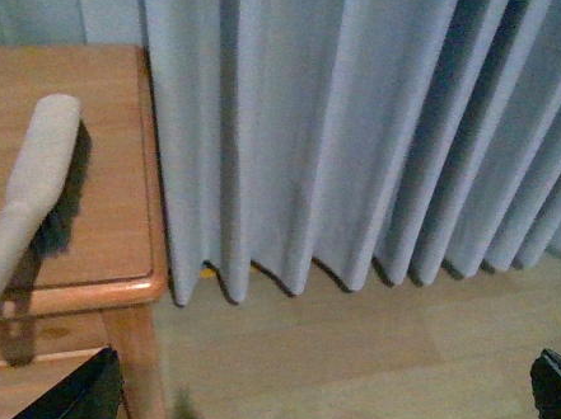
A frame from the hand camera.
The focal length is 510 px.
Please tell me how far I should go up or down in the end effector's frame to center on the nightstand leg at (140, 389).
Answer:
0.297 m down.
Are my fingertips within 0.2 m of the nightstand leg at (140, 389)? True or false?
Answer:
False.
